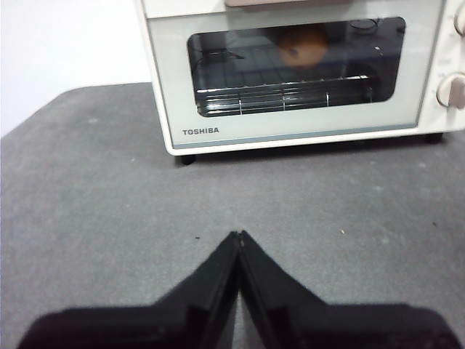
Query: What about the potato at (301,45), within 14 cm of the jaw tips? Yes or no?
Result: no
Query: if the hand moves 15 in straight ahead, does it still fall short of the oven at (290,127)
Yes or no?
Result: no
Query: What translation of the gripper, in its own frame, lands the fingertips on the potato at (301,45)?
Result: 6.4 cm right, 7.7 cm up, 25.8 cm forward
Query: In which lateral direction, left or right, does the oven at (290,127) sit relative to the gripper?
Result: right
